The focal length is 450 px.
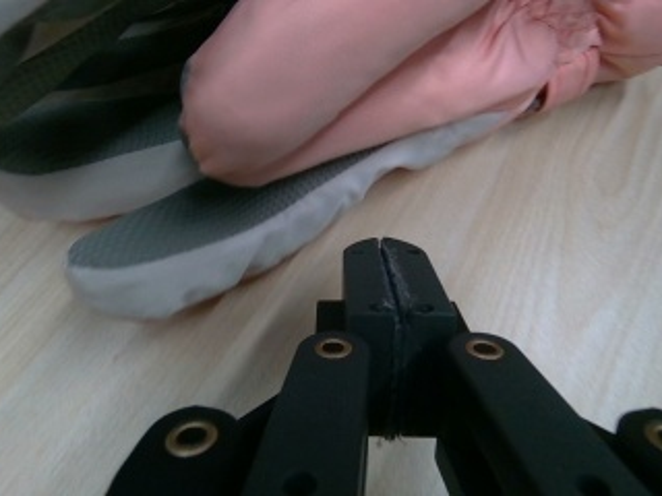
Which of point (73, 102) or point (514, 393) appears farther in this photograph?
point (73, 102)

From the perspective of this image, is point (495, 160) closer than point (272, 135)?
No

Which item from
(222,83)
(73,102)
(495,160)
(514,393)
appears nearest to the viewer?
(514,393)

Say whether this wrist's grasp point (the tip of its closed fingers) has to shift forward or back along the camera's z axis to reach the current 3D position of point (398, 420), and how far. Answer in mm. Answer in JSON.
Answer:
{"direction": "back", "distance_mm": 34}

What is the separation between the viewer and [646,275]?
134mm

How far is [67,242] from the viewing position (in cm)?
13.0

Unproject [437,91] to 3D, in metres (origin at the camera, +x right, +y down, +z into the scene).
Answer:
(0.027, -0.040, 0.114)

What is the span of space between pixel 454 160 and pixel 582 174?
0.145 feet

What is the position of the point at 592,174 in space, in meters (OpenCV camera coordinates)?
(0.089, -0.025, 0.150)

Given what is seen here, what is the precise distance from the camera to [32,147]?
0.347 ft

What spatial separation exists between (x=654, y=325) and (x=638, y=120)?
0.08 meters

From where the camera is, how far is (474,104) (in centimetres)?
12.1

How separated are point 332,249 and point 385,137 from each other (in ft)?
0.12

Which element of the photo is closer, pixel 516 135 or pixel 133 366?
pixel 133 366

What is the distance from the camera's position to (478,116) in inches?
5.06

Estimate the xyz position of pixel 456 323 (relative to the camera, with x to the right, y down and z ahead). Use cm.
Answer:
(2.1, 1.3, 7.7)

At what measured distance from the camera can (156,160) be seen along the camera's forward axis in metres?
0.11

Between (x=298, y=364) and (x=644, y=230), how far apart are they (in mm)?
131

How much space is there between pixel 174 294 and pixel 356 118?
58mm

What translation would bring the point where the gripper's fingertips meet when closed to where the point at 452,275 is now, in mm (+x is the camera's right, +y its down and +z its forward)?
(23, 1, 18)

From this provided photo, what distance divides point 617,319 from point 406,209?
0.07 m

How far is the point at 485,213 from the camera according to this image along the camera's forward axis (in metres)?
0.14

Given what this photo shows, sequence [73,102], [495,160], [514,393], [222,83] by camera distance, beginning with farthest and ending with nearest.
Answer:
[495,160], [73,102], [222,83], [514,393]

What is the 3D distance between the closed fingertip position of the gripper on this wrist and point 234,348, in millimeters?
42

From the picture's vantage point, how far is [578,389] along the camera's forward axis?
11.8 cm

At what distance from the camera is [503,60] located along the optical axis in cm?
12.1

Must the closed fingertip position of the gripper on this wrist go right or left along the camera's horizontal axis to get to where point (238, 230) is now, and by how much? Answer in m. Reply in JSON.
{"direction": "left", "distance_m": 0.033}
